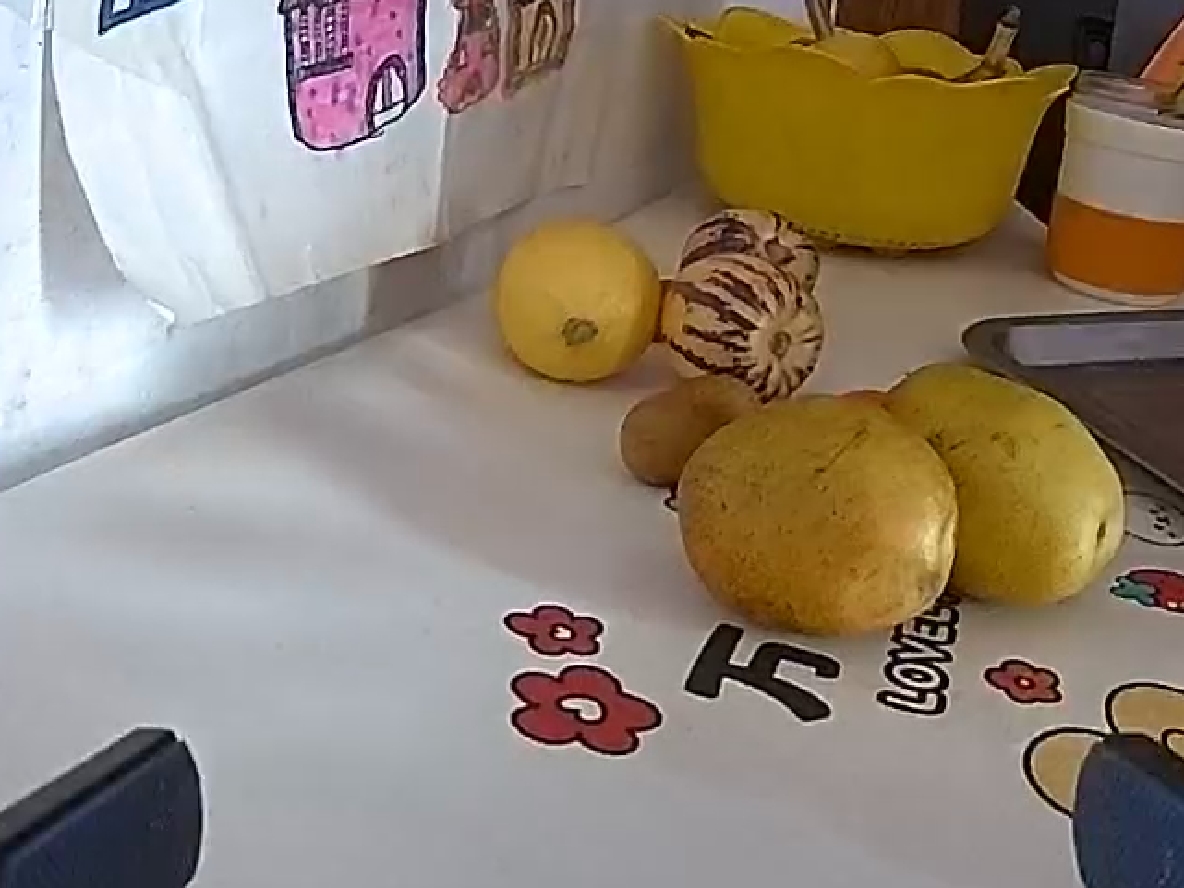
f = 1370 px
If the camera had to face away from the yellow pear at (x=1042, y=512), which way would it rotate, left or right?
left
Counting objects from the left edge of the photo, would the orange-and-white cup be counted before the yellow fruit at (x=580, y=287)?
no
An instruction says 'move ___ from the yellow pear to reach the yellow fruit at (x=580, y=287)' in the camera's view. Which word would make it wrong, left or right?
right
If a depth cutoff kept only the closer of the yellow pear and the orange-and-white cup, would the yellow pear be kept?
yes
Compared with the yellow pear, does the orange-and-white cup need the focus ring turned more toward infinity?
yes
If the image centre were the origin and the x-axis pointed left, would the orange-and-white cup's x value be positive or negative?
negative
